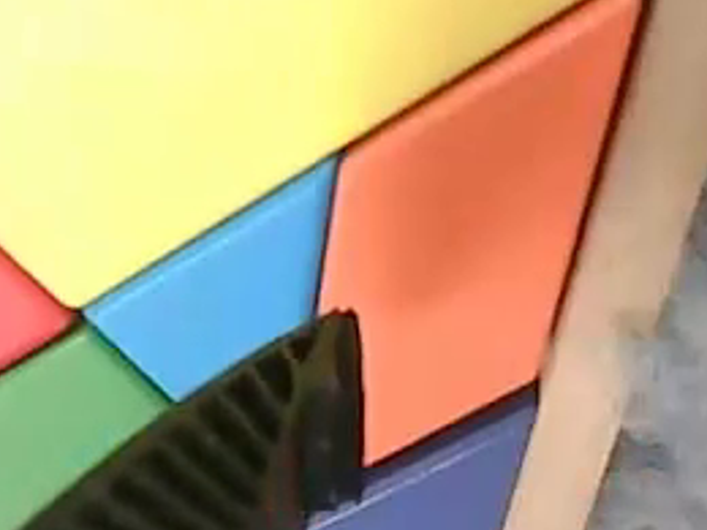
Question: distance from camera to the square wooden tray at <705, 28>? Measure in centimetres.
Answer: 11.9 centimetres.

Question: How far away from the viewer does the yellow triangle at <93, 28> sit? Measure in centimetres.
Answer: 12.4 centimetres.

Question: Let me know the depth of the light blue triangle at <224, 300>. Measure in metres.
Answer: 0.142 metres.

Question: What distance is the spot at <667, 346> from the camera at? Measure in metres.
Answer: 0.150 metres.

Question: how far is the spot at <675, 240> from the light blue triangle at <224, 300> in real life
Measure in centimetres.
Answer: 5.1 centimetres.

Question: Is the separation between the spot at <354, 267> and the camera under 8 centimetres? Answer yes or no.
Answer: No.

